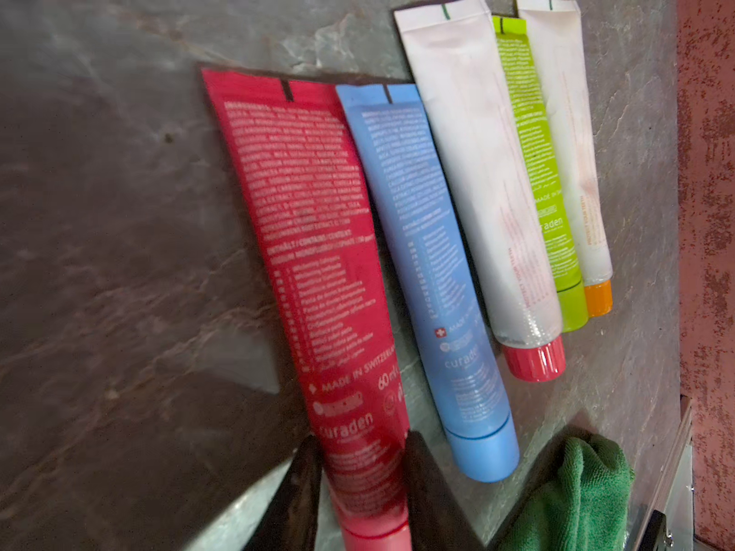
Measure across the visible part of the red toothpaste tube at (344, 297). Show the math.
Actual size ≈ 3.3 cm
Edge pixels: (281, 317), (384, 286)
Size in the image = √((384 - 281)² + (317 - 286)²) = 108 px
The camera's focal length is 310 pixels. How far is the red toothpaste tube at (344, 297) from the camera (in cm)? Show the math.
Distance from the camera = focal length × actual size / size in the image = 310 × 3.3 / 108 = 9.5 cm
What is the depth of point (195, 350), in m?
0.084
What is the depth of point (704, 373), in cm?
47.9
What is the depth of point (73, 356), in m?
0.070
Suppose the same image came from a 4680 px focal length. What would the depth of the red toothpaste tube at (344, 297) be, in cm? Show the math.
Distance from the camera = focal length × actual size / size in the image = 4680 × 3.3 / 108 = 143.0 cm
